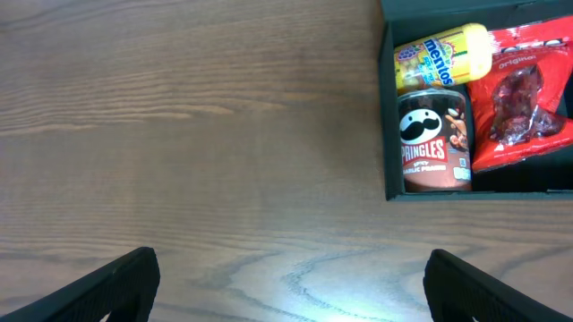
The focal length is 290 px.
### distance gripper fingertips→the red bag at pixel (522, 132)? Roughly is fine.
about 30 cm

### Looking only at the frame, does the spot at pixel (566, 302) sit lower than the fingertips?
yes

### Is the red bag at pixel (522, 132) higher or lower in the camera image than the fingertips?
higher

